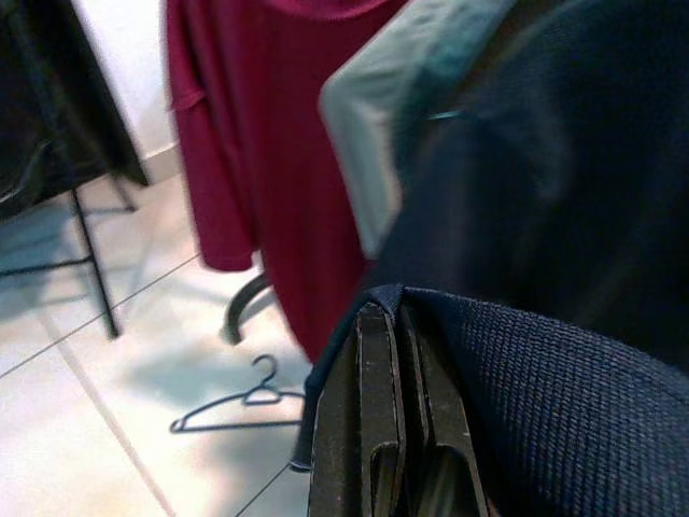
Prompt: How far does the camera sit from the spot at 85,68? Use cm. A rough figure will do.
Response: About 96 centimeters

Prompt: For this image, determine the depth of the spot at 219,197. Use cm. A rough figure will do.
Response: About 45 centimeters

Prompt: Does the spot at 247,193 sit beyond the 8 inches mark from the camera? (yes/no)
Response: Yes

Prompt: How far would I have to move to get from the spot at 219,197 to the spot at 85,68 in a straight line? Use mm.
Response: About 764 millimeters

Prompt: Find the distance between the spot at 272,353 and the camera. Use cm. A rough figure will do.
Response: About 93 centimeters

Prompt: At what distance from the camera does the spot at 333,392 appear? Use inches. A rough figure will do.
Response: About 3 inches

